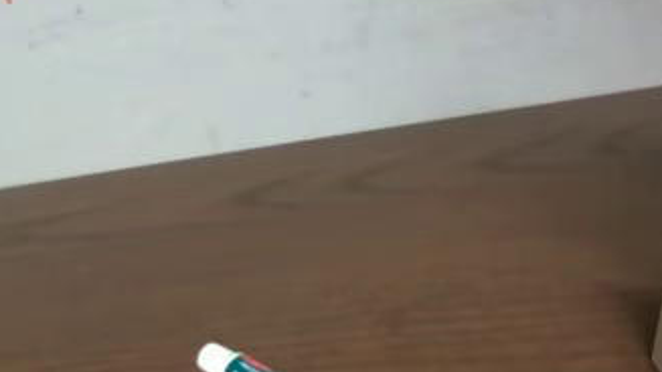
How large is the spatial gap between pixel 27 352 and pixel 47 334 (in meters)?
0.017

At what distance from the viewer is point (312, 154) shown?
59.4 centimetres

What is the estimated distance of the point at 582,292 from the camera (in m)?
0.380

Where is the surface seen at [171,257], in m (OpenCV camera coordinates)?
(-0.116, 0.052, 0.467)

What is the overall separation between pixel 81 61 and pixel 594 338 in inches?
18.08

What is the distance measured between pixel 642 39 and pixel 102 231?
495mm

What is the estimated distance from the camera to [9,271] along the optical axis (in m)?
0.476

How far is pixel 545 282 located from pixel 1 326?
0.348 metres

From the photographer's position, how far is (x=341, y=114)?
0.616 meters

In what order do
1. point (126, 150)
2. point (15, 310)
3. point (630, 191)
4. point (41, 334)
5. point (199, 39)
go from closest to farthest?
point (41, 334)
point (15, 310)
point (630, 191)
point (199, 39)
point (126, 150)

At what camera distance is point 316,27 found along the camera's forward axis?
1.897ft

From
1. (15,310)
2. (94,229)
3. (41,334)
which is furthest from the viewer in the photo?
(94,229)

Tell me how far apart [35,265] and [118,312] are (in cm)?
11.0

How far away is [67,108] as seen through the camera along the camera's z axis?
58.7cm

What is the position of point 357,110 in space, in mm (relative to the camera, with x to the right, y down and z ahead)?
(23, -68, 616)

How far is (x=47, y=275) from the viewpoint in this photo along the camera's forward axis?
1.522ft

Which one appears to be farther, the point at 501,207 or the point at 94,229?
the point at 94,229

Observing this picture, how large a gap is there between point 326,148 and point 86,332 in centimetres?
28.2

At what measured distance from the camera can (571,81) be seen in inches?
24.52

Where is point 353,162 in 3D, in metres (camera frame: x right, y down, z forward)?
(0.018, -0.018, 0.571)

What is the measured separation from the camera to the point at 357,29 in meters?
0.583

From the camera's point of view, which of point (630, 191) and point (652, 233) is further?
point (630, 191)

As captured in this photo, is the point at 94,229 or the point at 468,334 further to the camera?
the point at 94,229
